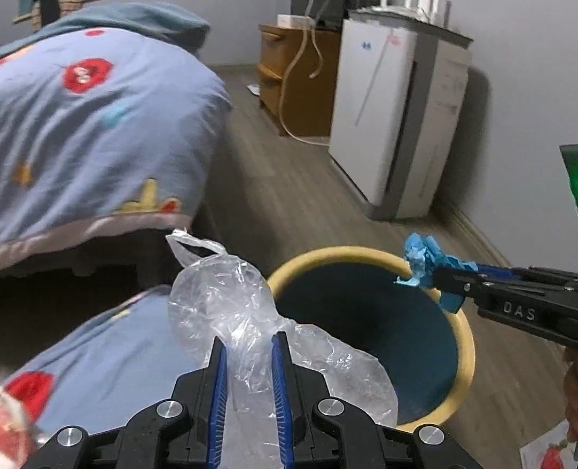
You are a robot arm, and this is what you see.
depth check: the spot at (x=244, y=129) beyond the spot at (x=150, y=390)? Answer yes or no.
yes
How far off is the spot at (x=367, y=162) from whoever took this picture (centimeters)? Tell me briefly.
Close to 95.3cm.
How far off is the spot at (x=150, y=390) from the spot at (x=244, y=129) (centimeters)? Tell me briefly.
137.1cm
